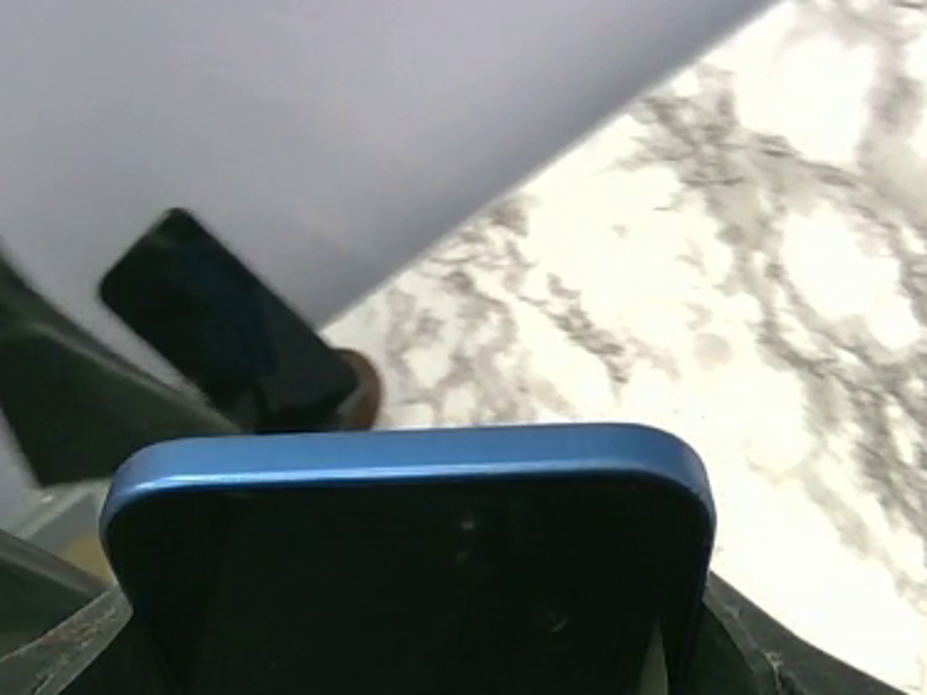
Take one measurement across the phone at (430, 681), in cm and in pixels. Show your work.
True size ≈ 6.7 cm
Edges: (179, 690), (678, 674)
Size in pixels = sqrt((678 - 179)^2 + (690 - 674)^2) = 499 px
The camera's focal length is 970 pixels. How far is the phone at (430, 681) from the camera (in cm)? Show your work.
Distance = focal length * true size / size in pixels = 970 * 6.7 / 499 = 13.0 cm
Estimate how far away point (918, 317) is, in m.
0.481
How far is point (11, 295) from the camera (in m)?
0.290
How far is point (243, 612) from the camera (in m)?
0.120
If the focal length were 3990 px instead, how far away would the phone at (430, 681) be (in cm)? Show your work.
Distance = focal length * true size / size in pixels = 3990 * 6.7 / 499 = 53.6 cm
